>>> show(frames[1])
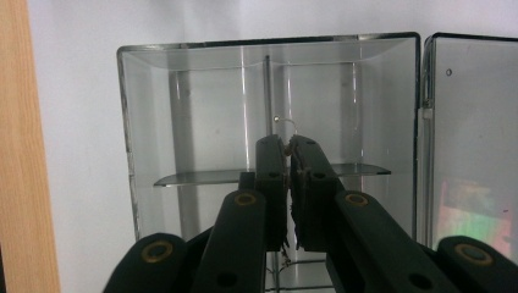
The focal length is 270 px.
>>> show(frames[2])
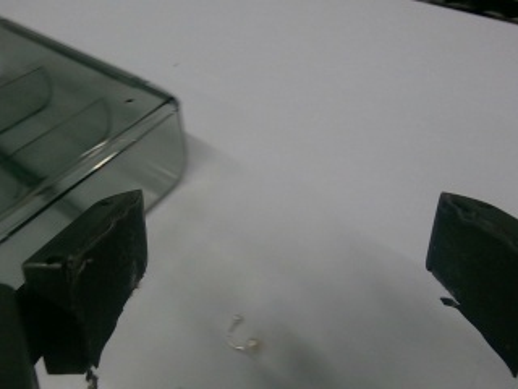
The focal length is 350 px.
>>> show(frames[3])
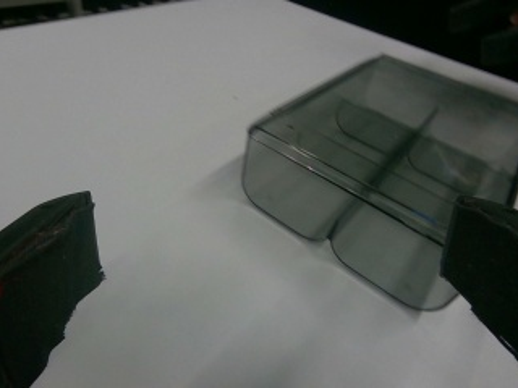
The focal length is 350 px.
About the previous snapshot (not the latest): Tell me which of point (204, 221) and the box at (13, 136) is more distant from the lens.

The box at (13, 136)

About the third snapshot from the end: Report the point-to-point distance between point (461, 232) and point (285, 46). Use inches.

6.2 inches

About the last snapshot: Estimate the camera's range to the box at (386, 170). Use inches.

10.2 inches

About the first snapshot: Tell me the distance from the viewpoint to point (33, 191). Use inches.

7.0 inches

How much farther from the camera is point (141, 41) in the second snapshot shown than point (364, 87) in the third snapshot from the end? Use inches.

5.7 inches

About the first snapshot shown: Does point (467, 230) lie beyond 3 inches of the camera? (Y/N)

Y

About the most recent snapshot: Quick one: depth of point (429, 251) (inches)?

6.0 inches

